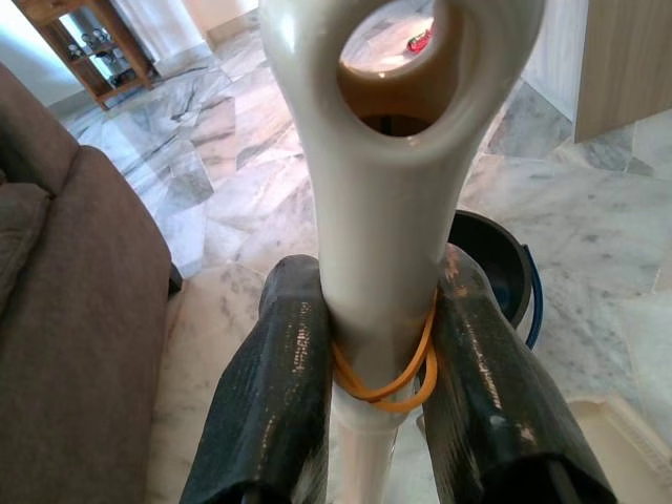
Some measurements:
Question: how far away is the spot at (372, 286) from the camera in this shot
Answer: 6.8 cm

Question: What distance separates the spot at (298, 108) from the camera?
Answer: 6.2 cm

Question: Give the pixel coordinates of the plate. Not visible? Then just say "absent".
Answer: absent

Question: What's the camera's distance to the white broom handle near (383, 210)? Not visible? Then just say "absent".
Answer: 6.0 cm

